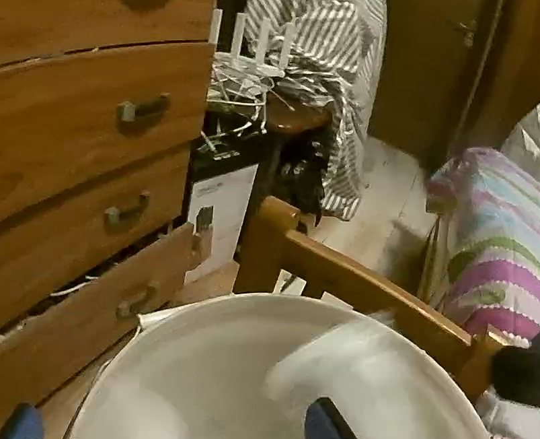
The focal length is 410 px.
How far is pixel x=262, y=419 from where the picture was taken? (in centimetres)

30.2 cm.

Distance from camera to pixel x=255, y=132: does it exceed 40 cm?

Yes.

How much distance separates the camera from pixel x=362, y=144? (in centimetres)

154.7 cm.

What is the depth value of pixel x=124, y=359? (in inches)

7.3 in.

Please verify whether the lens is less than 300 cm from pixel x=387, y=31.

Yes.

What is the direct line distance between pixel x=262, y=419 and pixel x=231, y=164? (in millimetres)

699 mm.

